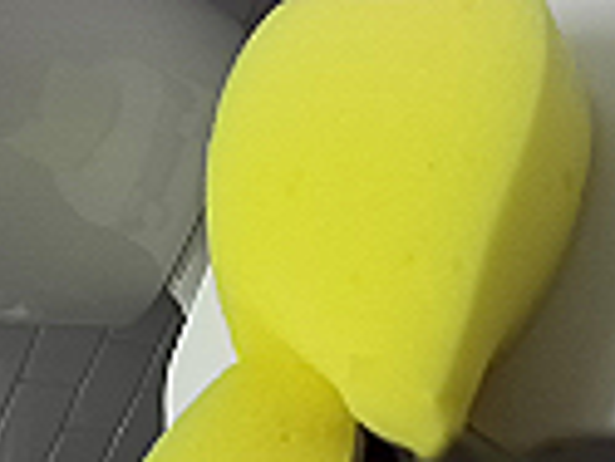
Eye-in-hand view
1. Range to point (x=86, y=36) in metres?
0.320
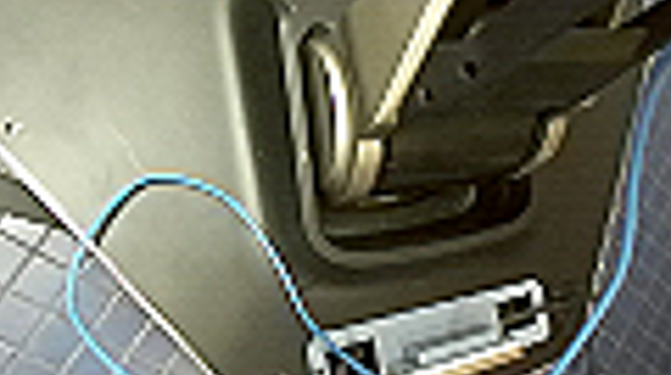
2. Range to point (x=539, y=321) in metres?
0.427
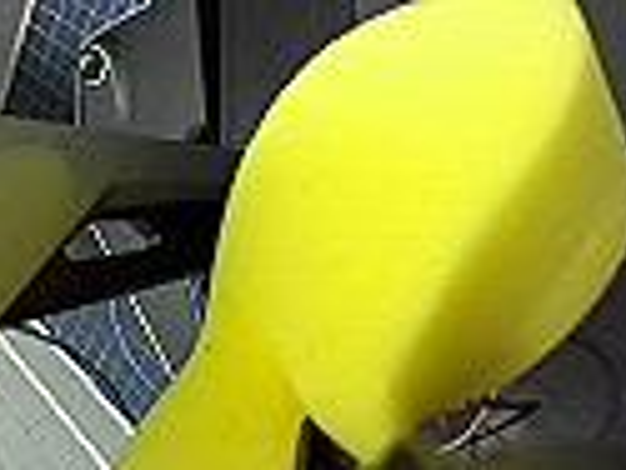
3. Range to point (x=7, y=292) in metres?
0.138
